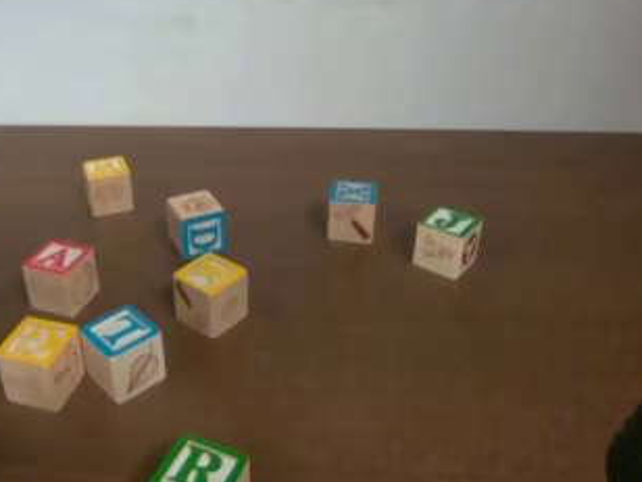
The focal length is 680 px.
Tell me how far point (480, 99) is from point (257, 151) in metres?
0.205

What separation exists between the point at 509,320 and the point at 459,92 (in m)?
0.278

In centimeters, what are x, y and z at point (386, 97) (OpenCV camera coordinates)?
(5.7, -13.0, 61.7)

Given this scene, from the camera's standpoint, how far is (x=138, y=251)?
445 millimetres

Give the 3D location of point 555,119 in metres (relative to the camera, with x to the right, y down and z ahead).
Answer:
(0.207, -0.109, 0.633)

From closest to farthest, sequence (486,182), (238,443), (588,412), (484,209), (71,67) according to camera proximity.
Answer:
1. (238,443)
2. (588,412)
3. (484,209)
4. (486,182)
5. (71,67)

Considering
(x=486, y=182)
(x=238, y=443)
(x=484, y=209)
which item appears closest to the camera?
(x=238, y=443)

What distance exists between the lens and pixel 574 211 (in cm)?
51.3

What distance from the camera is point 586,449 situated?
1.069ft

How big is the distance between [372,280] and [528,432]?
5.24 inches

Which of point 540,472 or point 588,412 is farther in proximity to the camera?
point 588,412

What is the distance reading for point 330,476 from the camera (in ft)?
0.986

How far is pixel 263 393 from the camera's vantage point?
0.340m

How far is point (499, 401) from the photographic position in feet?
1.138

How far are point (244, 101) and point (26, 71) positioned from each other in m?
0.204

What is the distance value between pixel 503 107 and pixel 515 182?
107 mm

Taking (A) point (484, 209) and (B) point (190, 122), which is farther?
(B) point (190, 122)

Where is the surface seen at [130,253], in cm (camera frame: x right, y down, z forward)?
(-12.8, 0.8, 44.2)

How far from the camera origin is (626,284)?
0.439 metres

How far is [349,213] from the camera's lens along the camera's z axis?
0.456 m

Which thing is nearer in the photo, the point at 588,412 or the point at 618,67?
the point at 588,412

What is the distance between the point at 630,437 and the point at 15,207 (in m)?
0.477

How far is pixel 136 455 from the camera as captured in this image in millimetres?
301
